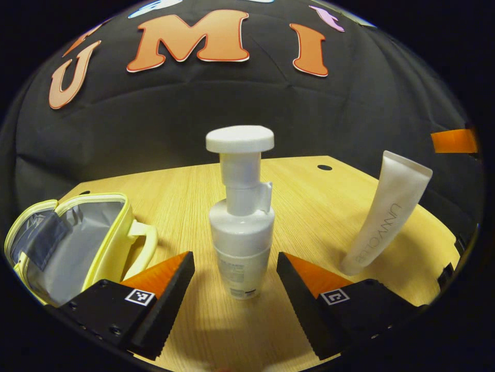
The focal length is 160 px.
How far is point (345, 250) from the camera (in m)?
0.199
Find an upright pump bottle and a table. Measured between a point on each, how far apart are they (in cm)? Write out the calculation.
Upright pump bottle: at (241, 228), depth ≈ 9.8 cm
Table: at (308, 206), depth ≈ 31.4 cm
Gap across the image ≈ 14.7 cm
Depth gap = 31.4 − 9.8 = 21.6 cm
Total distance = √(gap across the image² + depth gap²) = √(14.7² + 21.6²) = 26.1 cm
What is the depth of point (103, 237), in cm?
23.2
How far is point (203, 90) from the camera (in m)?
0.410
